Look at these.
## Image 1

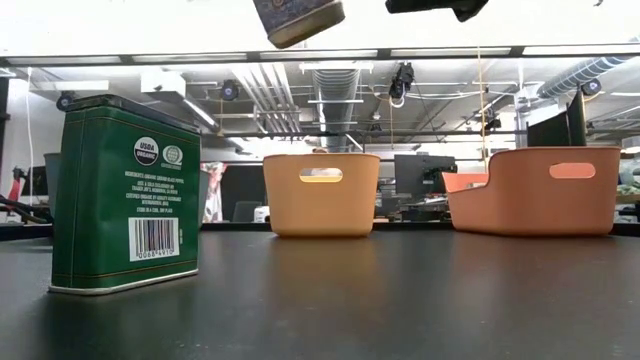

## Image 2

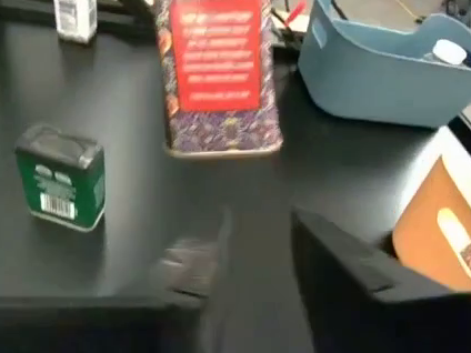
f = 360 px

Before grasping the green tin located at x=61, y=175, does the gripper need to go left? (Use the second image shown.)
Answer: yes
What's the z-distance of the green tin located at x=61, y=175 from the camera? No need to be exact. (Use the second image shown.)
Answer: 10 inches from the camera.
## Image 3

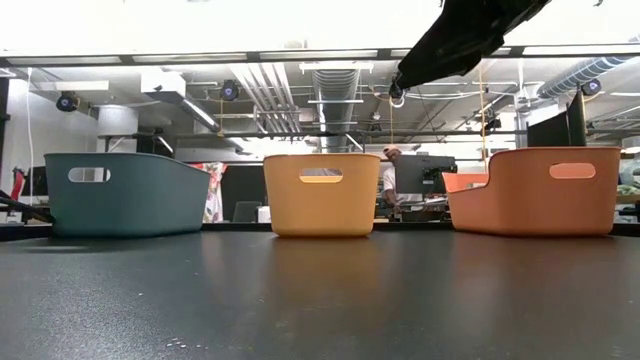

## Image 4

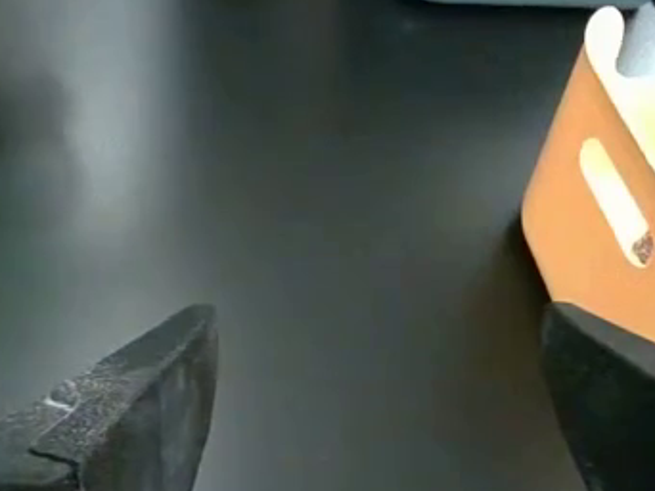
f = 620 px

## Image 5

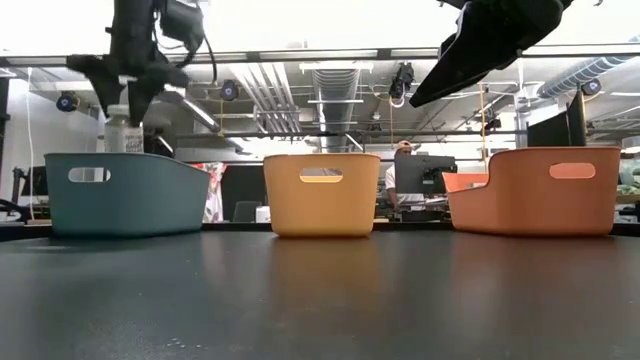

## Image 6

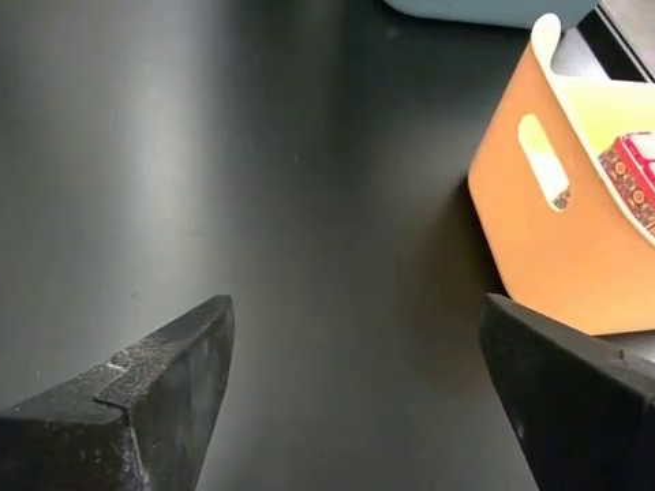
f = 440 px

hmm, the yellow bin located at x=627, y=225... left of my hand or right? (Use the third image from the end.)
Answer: The yellow bin located at x=627, y=225? right.
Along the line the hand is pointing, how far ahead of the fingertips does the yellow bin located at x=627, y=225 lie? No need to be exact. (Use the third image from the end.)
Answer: Approximately 6 inches.
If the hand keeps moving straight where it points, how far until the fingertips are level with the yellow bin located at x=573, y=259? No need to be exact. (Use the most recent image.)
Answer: 4 inches ahead.
